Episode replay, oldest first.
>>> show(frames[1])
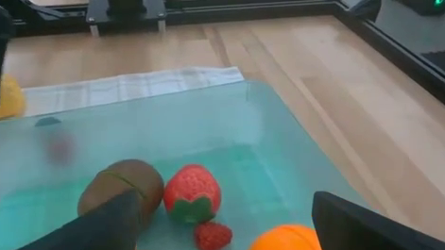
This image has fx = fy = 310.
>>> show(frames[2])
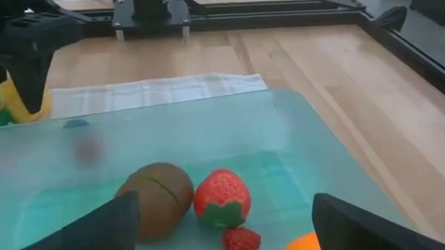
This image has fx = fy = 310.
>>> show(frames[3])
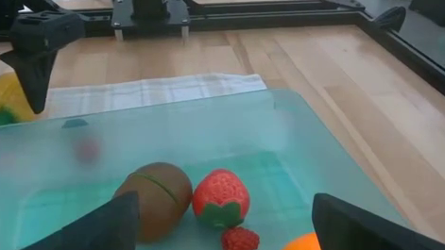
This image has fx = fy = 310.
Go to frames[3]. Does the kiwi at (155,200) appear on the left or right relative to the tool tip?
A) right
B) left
B
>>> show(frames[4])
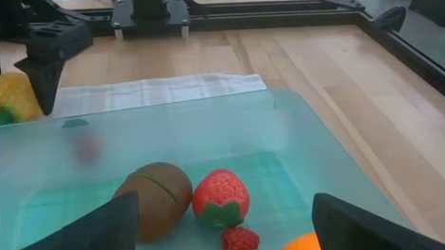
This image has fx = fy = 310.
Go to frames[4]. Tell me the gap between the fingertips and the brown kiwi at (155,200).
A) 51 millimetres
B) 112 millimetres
B
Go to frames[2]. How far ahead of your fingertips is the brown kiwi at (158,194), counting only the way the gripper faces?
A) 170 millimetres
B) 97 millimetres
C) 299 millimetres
B
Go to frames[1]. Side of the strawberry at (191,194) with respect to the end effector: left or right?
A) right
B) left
B
